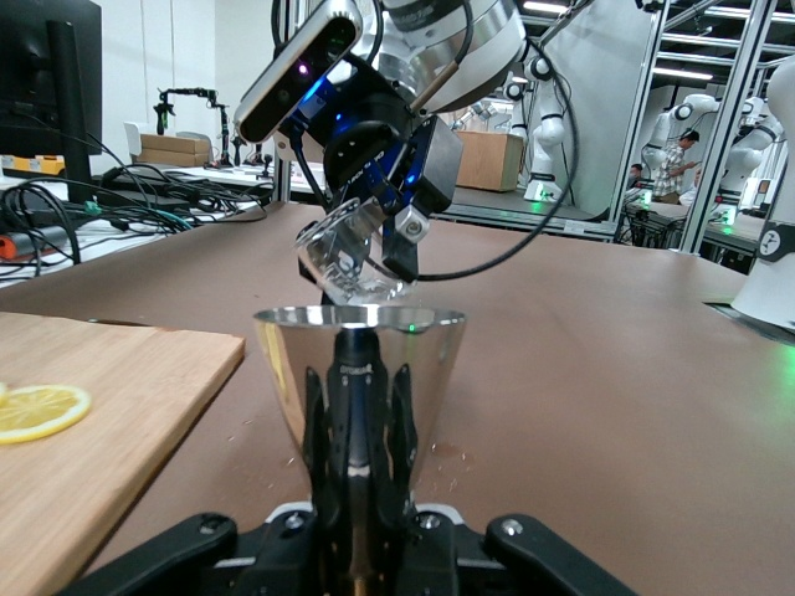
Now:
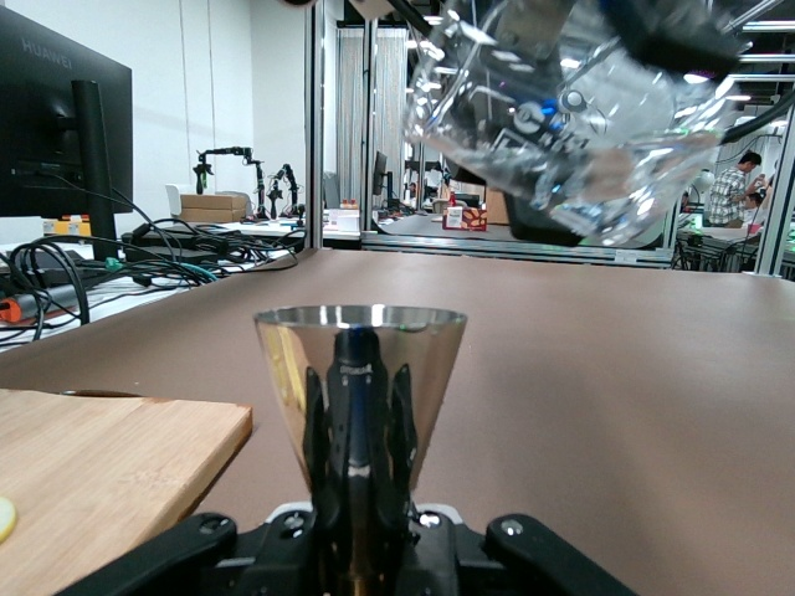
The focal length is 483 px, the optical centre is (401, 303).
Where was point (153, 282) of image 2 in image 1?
[130, 227]
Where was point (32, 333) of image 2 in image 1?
[32, 269]
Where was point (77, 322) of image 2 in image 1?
[70, 261]
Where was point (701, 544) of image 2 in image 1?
[563, 437]
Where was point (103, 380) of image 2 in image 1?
[112, 313]
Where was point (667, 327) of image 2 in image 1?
[589, 292]
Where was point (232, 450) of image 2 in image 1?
[233, 368]
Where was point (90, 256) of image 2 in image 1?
[64, 197]
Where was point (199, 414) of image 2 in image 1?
[204, 340]
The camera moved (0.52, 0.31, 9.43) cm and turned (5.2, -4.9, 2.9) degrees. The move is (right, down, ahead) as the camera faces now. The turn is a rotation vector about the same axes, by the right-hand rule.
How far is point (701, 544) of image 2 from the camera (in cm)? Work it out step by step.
Match in image 1: (563, 437)
Lens distortion: small
With the camera's turn undone = (563, 437) rotated by (-5.2, 4.9, -2.9) degrees = (624, 481)
Shift in x = 624 − 701 = -77 px
Pixels from centre = 624 − 401 = 223 px
Depth = (focal length × move right − pixels from centre × move ahead) ÷ shift = (483 × 0.52 − 223 × 9.43) ÷ (-77) = (251.16 − 2102.89) ÷ (-77) = -1851.73 ÷ (-77) = 24.0 cm
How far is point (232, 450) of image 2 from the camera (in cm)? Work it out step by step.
Match in image 1: (233, 368)
Lens distortion: small
With the camera's turn undone = (233, 368) rotated by (-5.2, 4.9, -2.9) degrees = (280, 418)
Shift in x = 280 − 232 = 48 px
Pixels from centre = 280 − 401 = -121 px
Depth = (focal length × move right − pixels from centre × move ahead) ÷ shift = (483 × 0.52 − (-121) × 9.43) ÷ 48 = (251.16 − (-1141.03)) ÷ 48 = 1392.19 ÷ 48 = 29.0 cm
